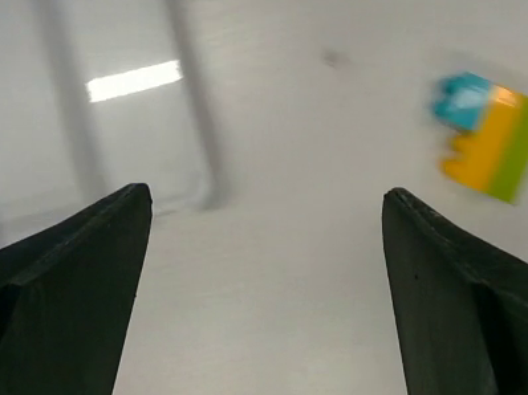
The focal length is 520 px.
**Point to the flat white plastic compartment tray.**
(x=63, y=11)

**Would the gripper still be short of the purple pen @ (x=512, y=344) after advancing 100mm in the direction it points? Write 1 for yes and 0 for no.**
I'd need a view that shows the purple pen, and this one doesn't.

